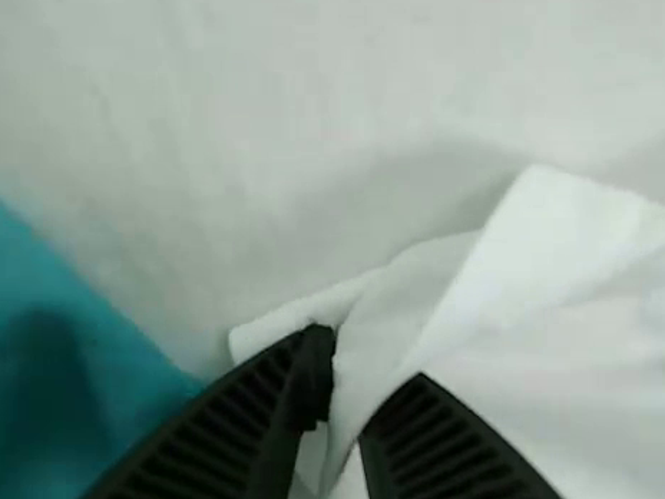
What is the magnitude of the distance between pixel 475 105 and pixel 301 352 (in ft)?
0.192

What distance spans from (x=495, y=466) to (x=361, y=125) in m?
0.069

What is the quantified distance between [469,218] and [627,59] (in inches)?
1.66

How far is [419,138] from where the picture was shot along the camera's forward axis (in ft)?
0.424

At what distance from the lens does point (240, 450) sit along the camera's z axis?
97 millimetres

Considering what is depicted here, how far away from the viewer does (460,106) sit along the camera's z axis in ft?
0.415

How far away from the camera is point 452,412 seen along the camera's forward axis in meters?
0.106

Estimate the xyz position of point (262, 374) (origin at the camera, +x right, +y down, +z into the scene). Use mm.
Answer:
(-12, 22, 117)

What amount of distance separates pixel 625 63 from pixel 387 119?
0.152ft

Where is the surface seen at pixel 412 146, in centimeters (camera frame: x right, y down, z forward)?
(1.6, -2.1, 13.0)

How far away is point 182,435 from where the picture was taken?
9.9cm

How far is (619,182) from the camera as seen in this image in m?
0.129

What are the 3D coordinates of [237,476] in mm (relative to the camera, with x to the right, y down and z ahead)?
(-13, 32, 92)

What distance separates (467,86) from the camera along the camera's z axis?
4.92 inches

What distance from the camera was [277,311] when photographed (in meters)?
0.144

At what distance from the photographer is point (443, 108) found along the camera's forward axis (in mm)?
127

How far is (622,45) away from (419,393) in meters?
0.075
